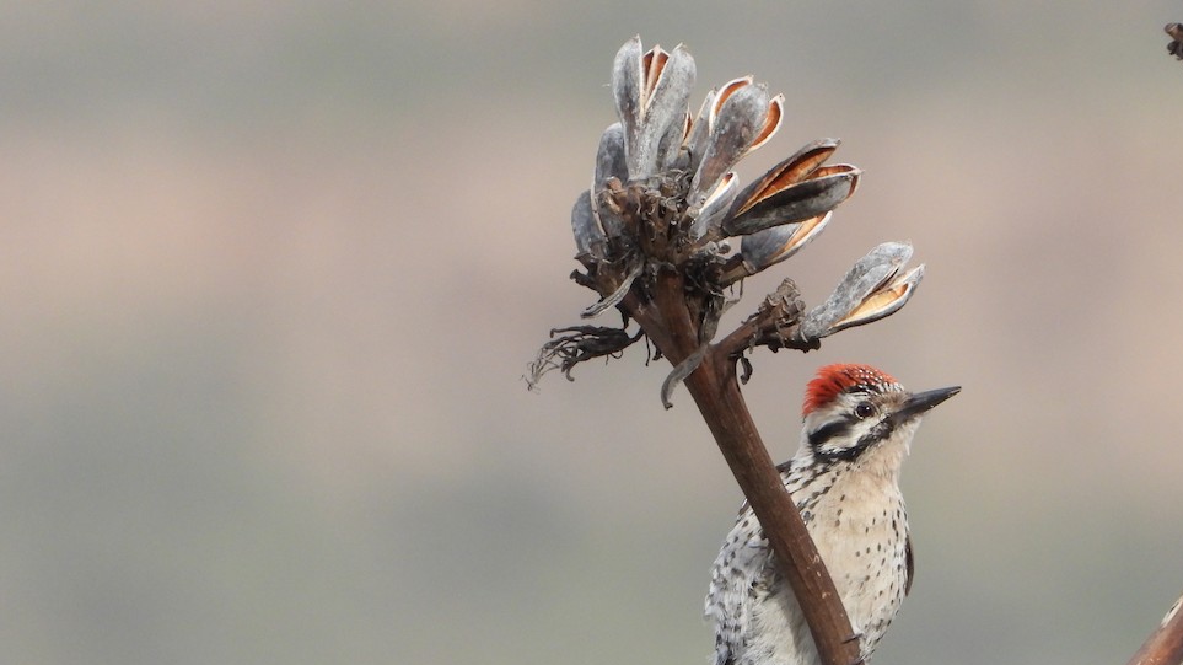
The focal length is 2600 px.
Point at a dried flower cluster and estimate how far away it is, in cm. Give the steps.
Location: (708, 216)
Endpoints: (596, 157), (891, 311)
Size in the image = √((891 - 596)² + (311 - 157)²) = 333 px
Real size ≈ 9.1 cm
Distance from the camera = focal length × real size / size in the image = 2600 × 9.1 / 333 = 71.1 cm
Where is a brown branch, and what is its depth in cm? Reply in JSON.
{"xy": [795, 568], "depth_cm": 73.1}
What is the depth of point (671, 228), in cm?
69.3
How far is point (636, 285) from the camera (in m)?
0.710
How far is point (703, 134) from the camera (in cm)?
71.7
